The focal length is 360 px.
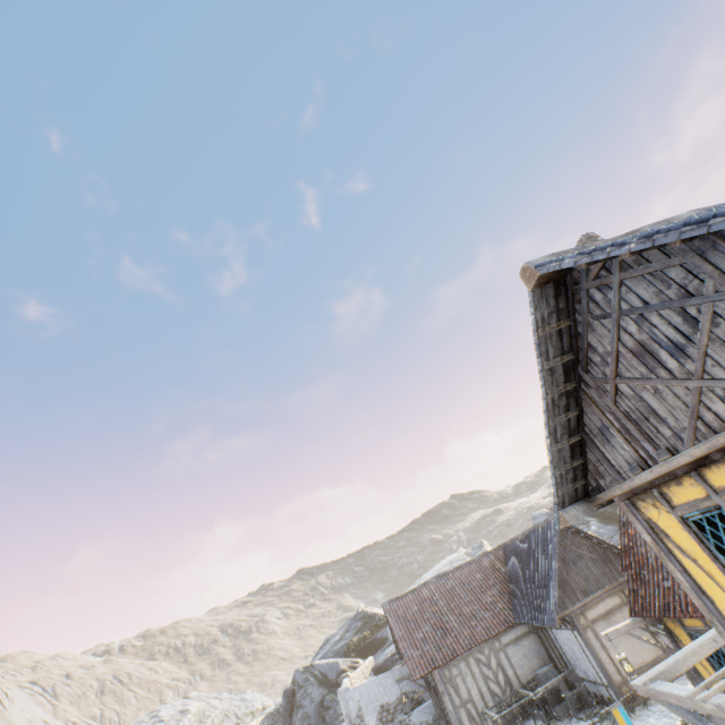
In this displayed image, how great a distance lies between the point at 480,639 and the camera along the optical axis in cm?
1680

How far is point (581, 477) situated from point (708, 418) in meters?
2.59

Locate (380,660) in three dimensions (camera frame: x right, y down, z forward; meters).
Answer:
(1.43, 24.37, 29.59)

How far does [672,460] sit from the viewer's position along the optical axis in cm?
473

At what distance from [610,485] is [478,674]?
15765mm

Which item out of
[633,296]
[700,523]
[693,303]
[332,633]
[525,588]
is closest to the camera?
[693,303]

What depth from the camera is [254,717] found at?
32312 mm

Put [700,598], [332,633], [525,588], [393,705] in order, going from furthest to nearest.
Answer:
[332,633] > [393,705] > [525,588] > [700,598]

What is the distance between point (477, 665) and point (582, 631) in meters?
5.38

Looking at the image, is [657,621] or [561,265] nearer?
[561,265]

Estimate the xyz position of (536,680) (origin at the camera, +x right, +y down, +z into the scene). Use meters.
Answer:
(7.47, 13.66, 15.58)

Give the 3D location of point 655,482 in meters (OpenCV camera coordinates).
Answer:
(4.34, 1.77, 5.37)

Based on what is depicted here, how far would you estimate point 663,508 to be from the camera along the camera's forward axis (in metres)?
5.43

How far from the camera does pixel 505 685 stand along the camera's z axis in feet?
52.2

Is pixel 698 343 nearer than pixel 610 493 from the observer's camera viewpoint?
Yes

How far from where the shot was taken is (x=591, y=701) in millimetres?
13586

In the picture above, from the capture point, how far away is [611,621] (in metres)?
13.9

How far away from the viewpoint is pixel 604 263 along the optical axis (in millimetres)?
4770

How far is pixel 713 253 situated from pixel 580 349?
85.1 inches

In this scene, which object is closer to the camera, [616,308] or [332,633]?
[616,308]

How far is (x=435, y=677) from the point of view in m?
16.1

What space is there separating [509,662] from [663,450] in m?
17.1

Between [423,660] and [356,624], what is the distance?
23020 mm
